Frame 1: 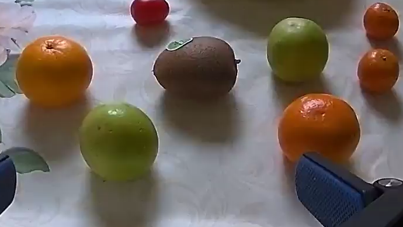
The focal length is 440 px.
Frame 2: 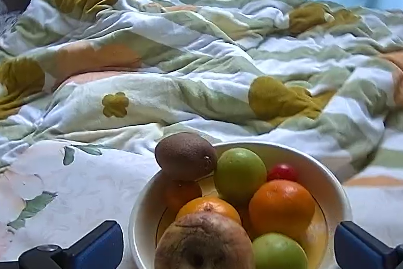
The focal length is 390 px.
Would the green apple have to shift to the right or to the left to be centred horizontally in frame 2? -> Left.
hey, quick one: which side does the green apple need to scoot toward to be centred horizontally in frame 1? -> Right.
